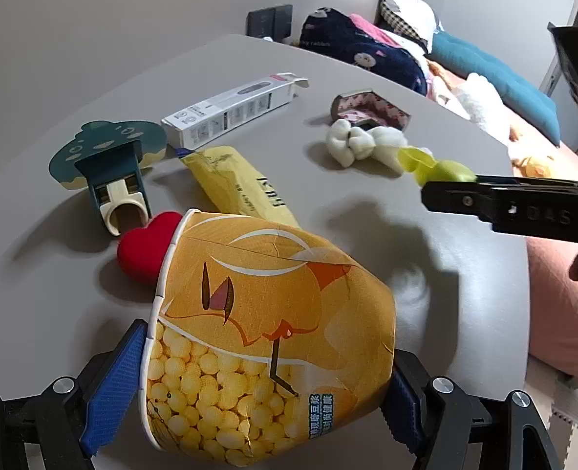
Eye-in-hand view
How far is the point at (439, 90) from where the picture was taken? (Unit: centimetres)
Approximately 90.3 centimetres.

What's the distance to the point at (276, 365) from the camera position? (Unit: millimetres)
Approximately 92 millimetres.

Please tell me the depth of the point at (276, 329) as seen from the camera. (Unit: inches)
Approximately 3.8 inches.

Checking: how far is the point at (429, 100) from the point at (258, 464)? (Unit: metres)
Approximately 0.474 metres.

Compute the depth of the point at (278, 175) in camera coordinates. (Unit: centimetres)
Approximately 23.0 centimetres.

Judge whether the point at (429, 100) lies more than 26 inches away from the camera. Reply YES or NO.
NO.

